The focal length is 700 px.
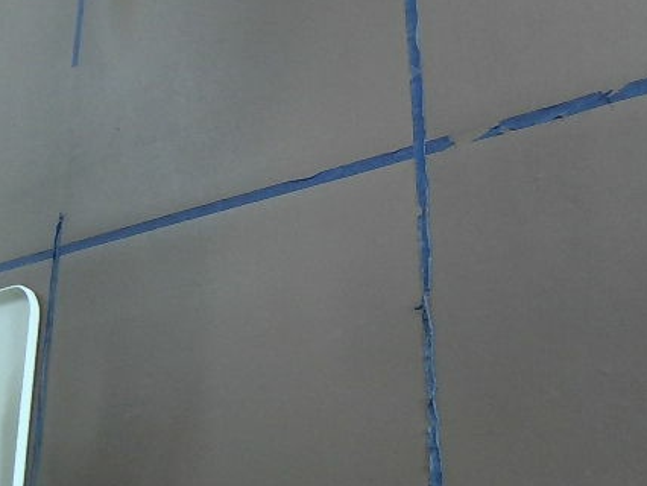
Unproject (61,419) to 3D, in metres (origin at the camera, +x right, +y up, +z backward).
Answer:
(-0.234, -0.159, -0.637)

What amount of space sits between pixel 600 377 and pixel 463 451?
9.3 centimetres

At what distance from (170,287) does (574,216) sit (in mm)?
340

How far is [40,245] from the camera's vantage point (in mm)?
724

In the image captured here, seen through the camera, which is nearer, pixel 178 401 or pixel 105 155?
pixel 178 401

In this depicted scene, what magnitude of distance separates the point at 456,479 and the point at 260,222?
25.1 cm

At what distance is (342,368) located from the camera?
48.1 centimetres

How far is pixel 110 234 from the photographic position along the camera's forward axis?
0.665 meters

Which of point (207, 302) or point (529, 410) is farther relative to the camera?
point (207, 302)

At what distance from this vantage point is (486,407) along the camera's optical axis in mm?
416

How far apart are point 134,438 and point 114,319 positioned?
11.0 cm

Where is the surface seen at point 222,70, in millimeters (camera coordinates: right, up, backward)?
(-89, 152, -632)

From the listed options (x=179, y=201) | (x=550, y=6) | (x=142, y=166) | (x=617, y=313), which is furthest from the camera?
(x=142, y=166)

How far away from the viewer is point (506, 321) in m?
0.422

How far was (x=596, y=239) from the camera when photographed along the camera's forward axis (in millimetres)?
404

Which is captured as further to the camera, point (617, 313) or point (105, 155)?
point (105, 155)

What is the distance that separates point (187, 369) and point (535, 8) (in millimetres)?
372

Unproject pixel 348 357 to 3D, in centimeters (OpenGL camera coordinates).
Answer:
(1.7, -7.9, -48.1)

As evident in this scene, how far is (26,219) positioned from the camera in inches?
29.52

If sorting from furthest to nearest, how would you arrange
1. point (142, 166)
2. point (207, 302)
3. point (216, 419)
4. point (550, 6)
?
point (142, 166) → point (207, 302) → point (216, 419) → point (550, 6)

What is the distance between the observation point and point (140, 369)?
59.6 cm

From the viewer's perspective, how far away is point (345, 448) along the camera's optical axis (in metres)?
0.464

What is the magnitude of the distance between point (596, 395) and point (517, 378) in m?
0.047
